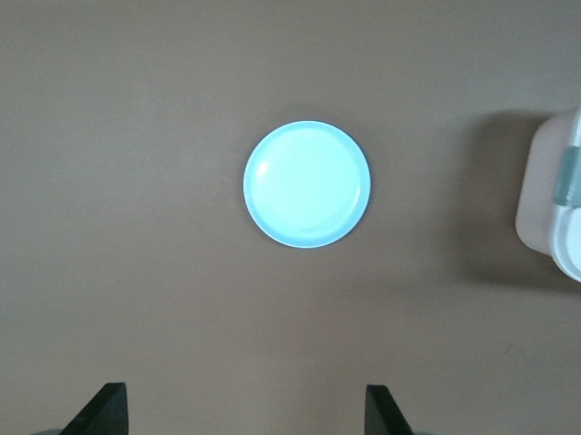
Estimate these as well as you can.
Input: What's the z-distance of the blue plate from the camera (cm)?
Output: 60.8cm
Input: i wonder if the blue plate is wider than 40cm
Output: nope
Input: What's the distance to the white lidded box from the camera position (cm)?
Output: 44.5cm
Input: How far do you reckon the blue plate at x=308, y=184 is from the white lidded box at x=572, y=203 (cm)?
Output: 32.7cm
